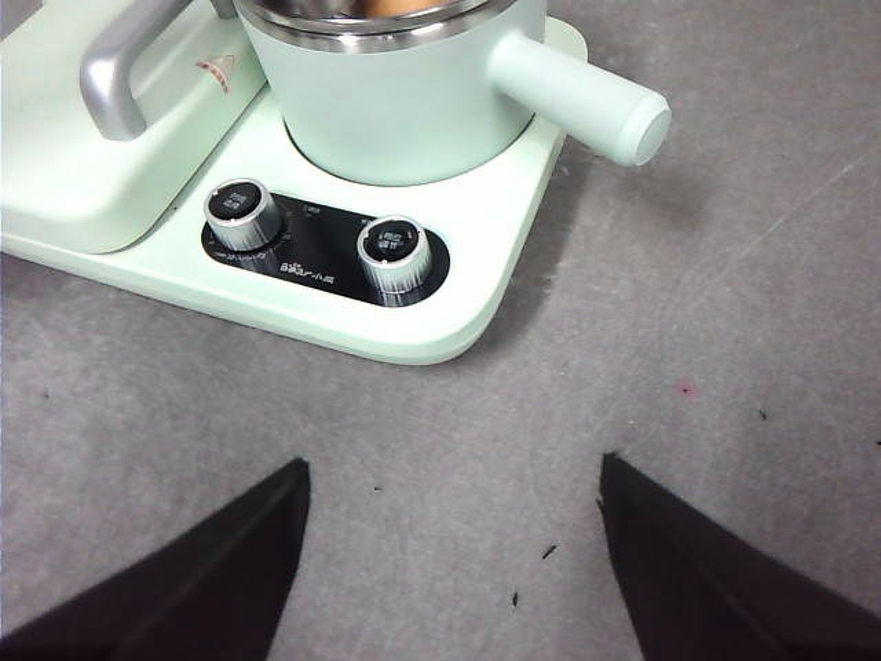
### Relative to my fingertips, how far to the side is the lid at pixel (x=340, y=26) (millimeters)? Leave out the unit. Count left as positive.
47

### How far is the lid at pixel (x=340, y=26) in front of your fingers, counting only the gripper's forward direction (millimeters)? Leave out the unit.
188

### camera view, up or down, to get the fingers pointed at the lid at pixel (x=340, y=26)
up

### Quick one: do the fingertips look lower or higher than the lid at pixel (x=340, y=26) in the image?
lower

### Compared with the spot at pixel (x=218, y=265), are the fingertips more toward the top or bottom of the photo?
bottom

